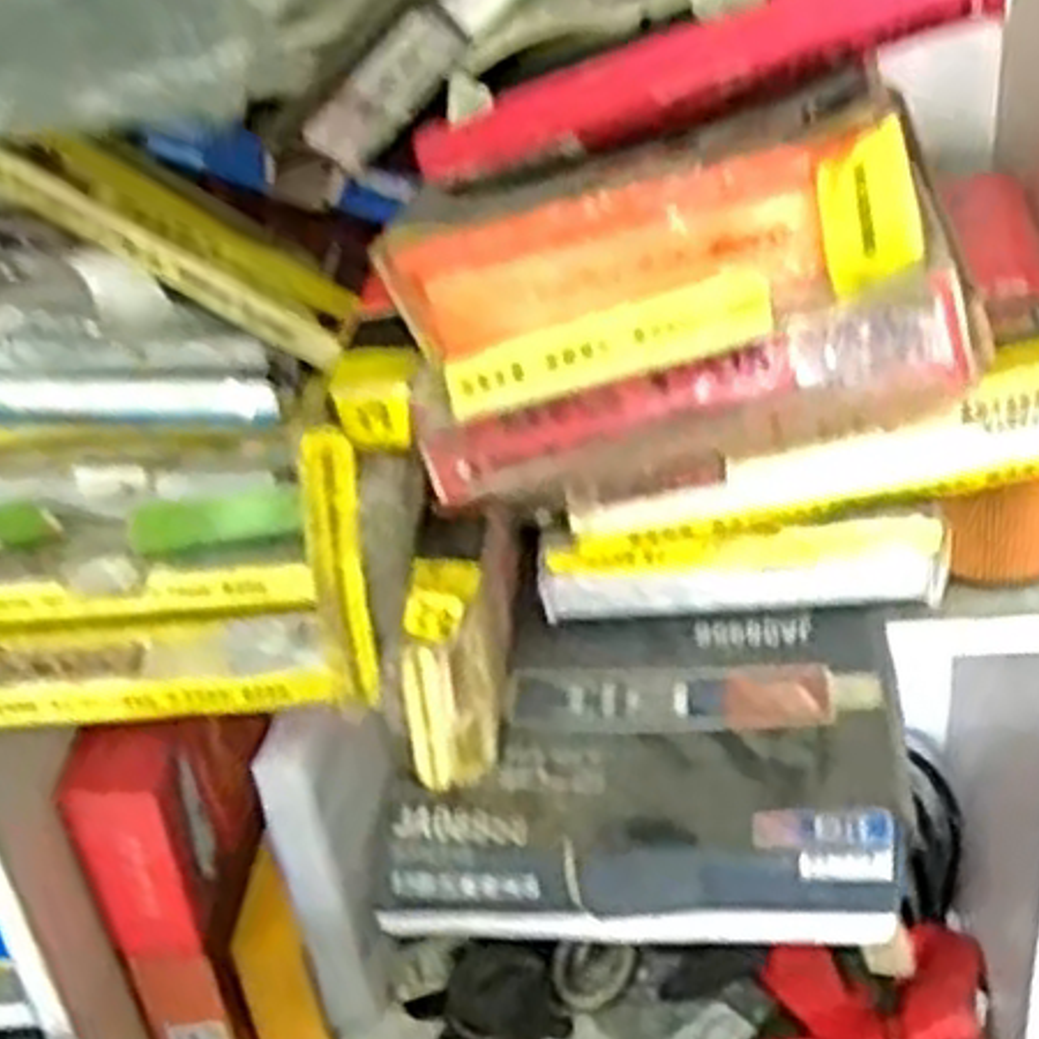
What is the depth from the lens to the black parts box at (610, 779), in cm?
64.3
